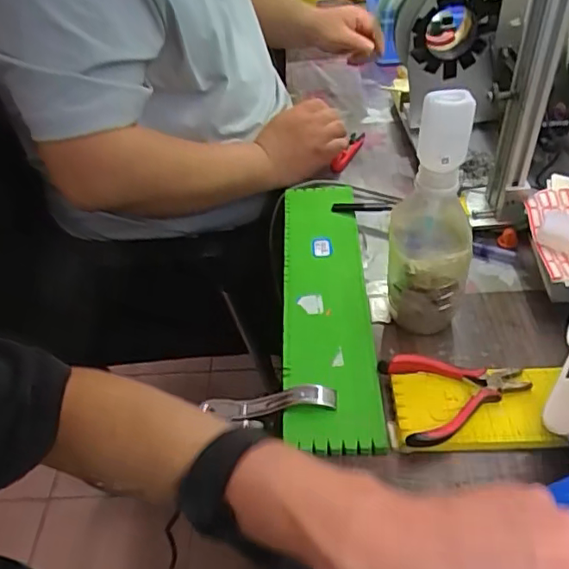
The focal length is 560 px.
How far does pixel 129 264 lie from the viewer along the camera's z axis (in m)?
0.731

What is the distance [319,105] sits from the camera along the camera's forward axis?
722 millimetres

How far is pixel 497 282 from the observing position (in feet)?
1.858

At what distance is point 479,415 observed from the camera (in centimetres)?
43.8

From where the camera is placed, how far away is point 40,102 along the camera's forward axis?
0.516 meters

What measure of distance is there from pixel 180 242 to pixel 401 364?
1.254ft

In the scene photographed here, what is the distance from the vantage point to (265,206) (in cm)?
74.9

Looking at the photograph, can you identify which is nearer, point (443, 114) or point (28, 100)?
point (443, 114)

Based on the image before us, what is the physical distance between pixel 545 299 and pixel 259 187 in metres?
0.368

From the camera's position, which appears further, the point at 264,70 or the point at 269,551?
the point at 264,70

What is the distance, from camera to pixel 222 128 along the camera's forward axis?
2.387ft

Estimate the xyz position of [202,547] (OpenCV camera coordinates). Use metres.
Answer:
(-0.154, 0.492, 1.043)

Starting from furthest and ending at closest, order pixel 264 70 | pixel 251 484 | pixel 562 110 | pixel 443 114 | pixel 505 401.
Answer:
pixel 264 70 → pixel 562 110 → pixel 505 401 → pixel 443 114 → pixel 251 484

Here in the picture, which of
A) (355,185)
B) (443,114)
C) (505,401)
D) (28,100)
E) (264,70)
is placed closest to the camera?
(443,114)

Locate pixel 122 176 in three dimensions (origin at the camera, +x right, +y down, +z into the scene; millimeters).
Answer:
(-166, -111, 575)

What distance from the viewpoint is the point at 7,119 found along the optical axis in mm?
731

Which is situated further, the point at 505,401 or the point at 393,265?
the point at 393,265

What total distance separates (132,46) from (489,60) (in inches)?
17.25

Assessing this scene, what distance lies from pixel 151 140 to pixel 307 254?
20.4cm

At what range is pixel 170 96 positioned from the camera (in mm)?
649

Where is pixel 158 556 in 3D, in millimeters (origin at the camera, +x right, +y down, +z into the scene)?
(-238, 512, 1051)

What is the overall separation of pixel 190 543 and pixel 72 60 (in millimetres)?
887

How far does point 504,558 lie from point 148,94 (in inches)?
21.00
